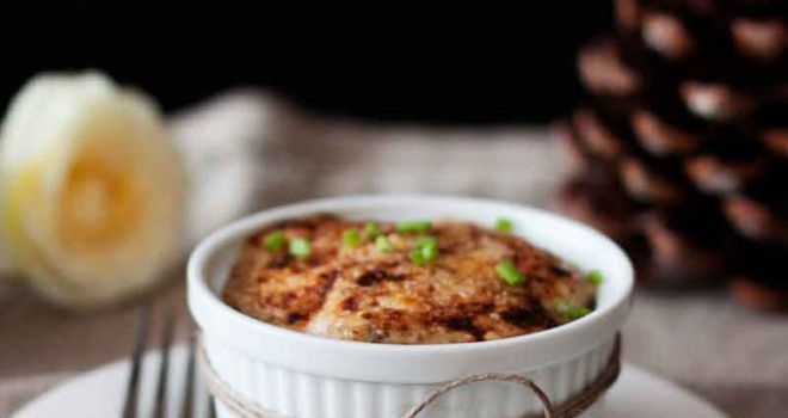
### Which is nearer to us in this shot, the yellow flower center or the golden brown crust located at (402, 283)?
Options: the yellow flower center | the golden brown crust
the golden brown crust

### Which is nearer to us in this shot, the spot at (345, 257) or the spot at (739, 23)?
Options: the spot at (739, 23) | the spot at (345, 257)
the spot at (345, 257)

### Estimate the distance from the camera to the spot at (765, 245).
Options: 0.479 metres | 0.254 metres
0.479 metres

